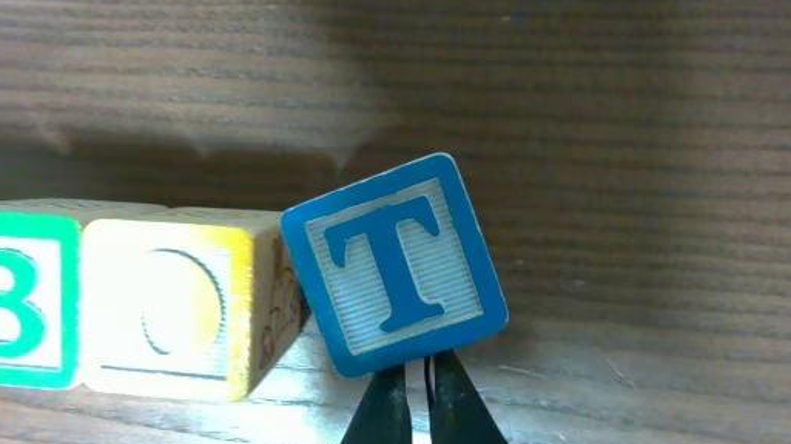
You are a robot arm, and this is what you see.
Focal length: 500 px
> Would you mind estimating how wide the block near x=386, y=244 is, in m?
0.029 m
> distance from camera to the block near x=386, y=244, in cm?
7.8 cm
